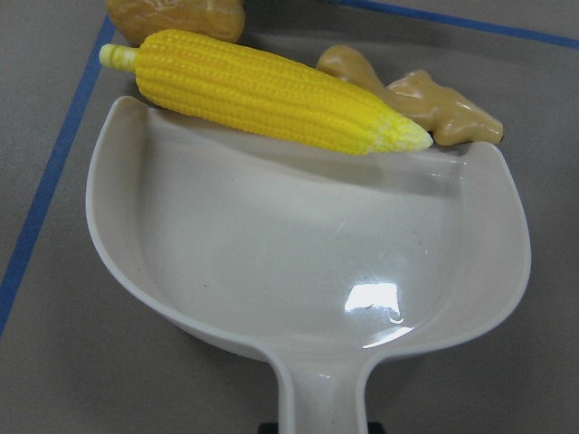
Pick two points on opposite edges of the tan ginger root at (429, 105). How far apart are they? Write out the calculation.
Real size ~ 11.6 cm
Edges: (333, 46), (485, 140)
Size in pixels = sqrt((485 - 333)**2 + (140 - 46)**2) = 179 px
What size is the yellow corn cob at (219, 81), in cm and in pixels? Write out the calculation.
Real size ~ 20.4 cm
Edges: (100, 50), (430, 137)
Size in pixels = sqrt((430 - 100)**2 + (137 - 50)**2) = 341 px
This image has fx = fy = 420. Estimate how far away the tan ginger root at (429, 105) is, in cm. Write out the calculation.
Distance = focal length * real size / size in pixels = 420 * 11.6 / 179 = 27.2 cm
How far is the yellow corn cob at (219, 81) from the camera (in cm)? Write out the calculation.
Distance = focal length * real size / size in pixels = 420 * 20.4 / 341 = 25.1 cm
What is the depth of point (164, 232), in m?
0.242
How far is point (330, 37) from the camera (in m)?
0.322
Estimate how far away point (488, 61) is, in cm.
33.0
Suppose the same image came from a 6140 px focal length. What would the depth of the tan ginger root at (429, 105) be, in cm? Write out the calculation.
Distance = focal length * real size / size in pixels = 6140 * 11.6 / 179 = 397.9 cm
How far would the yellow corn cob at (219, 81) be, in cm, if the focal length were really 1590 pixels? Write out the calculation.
Distance = focal length * real size / size in pixels = 1590 * 20.4 / 341 = 95.1 cm
